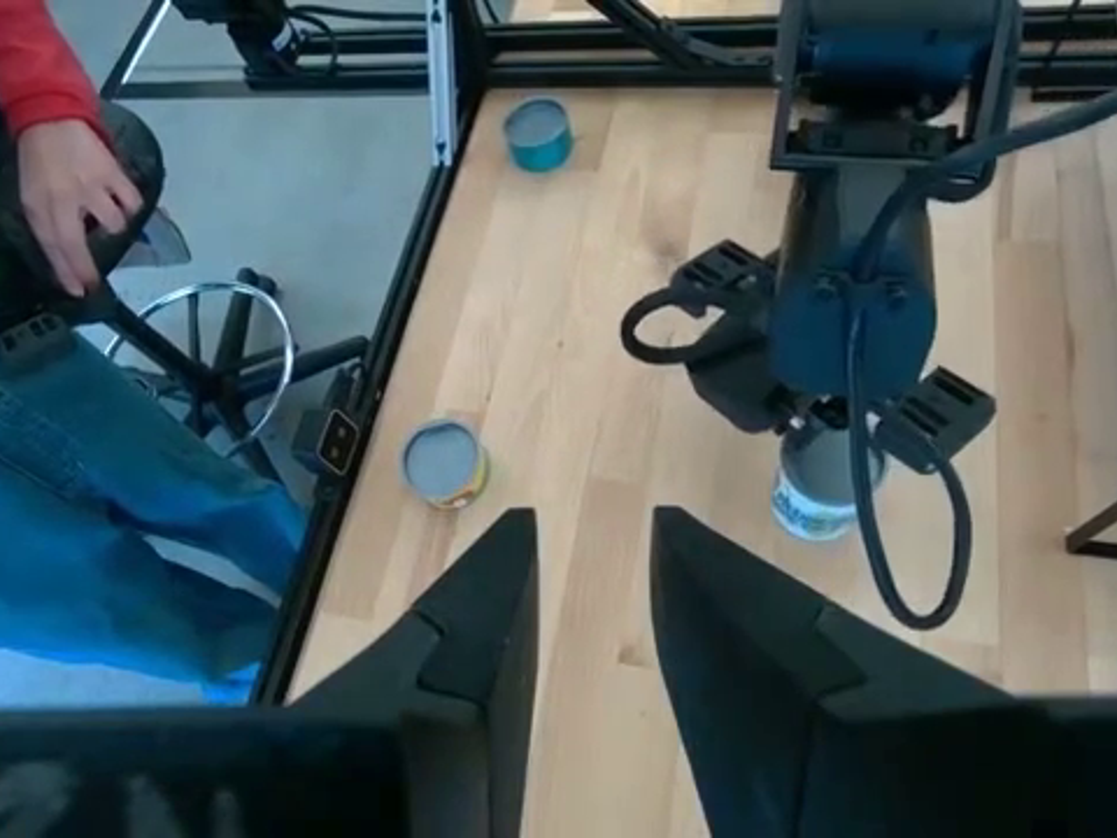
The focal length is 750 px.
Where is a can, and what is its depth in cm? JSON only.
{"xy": [443, 462], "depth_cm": 58.0}
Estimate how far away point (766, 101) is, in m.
0.701
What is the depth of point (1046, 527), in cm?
49.1
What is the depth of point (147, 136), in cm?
109.0
